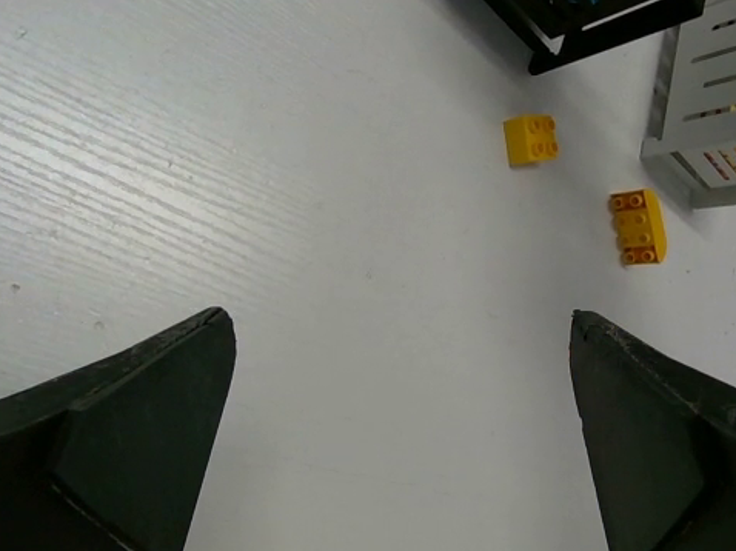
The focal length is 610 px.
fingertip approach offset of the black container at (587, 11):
29.0 centimeters
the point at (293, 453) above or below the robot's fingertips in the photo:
Below
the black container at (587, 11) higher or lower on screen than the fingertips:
Higher
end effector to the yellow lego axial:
24.7 centimeters
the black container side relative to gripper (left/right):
Right
